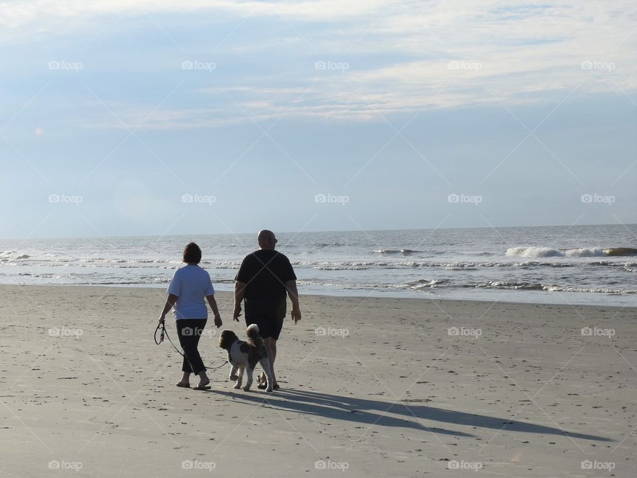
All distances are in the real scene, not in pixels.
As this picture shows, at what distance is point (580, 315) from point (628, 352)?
1043 cm

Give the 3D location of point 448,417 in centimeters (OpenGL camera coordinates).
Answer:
(120, -165, -1270)

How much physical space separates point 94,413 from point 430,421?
308 cm

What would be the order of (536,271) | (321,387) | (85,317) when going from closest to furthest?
(321,387) → (85,317) → (536,271)

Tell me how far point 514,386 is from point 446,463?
20.4 feet

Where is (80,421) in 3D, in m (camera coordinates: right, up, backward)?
(-2.07, -1.59, -11.95)

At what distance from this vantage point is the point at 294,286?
15328mm

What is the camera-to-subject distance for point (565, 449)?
34.9 feet

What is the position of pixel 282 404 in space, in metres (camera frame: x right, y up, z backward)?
(-0.36, -1.67, -13.84)

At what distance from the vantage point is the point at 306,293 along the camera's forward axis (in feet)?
152

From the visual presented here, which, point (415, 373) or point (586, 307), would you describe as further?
point (586, 307)

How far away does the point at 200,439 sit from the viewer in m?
10.9

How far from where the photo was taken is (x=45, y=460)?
9.60 m

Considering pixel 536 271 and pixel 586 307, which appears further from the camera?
pixel 536 271

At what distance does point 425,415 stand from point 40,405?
3673mm

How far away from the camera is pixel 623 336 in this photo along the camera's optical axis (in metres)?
25.0

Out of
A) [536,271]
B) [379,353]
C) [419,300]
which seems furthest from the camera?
[536,271]

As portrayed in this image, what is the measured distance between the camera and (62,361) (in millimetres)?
18516

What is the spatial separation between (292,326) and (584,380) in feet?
36.7

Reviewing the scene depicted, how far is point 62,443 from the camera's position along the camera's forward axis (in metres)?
10.5

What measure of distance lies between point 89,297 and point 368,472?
3327 cm

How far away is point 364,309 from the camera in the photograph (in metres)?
34.7

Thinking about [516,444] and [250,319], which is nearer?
[516,444]
